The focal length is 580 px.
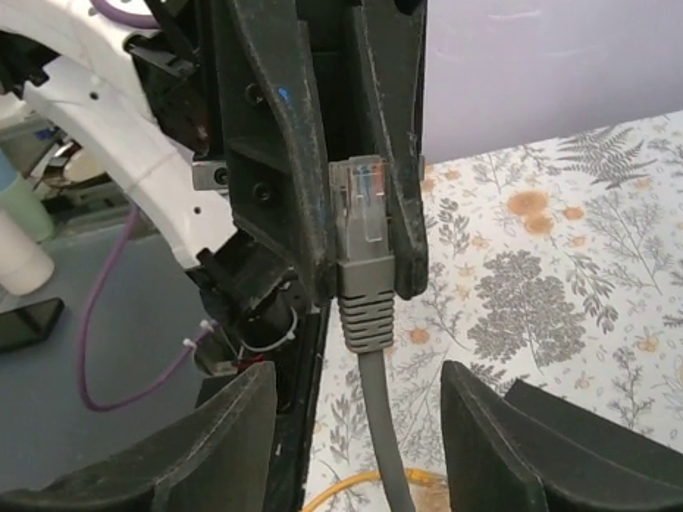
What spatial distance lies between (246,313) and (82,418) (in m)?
0.253

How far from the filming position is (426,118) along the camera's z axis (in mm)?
774

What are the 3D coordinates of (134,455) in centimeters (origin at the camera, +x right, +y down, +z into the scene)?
(-3.1, 3.0, 8.4)

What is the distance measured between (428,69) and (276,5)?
2.033 ft

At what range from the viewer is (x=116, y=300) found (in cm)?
78.6

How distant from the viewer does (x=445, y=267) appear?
0.622m

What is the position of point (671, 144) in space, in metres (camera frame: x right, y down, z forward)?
(0.375, -0.127, 0.648)

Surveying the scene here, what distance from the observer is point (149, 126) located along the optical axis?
0.490 metres

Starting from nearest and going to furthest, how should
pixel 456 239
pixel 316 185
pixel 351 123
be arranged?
pixel 316 185 → pixel 351 123 → pixel 456 239

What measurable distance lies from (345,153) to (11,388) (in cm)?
71.8

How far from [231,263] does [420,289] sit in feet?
1.364

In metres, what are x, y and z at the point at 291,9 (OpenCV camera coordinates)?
(-0.012, -0.061, 0.148)

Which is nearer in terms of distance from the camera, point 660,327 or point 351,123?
point 351,123

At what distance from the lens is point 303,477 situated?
1.620 feet

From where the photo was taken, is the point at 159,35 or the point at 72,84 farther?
the point at 72,84

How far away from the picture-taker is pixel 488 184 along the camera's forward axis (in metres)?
0.705

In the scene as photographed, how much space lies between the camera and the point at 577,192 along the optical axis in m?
0.641

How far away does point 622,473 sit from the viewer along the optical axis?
7.6 cm

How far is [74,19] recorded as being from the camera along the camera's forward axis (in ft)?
1.152

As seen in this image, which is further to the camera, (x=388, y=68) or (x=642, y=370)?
(x=642, y=370)

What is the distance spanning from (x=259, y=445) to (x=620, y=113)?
2.507 ft

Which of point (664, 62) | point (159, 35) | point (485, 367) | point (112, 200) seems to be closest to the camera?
point (159, 35)

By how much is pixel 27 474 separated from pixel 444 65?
26.30 inches
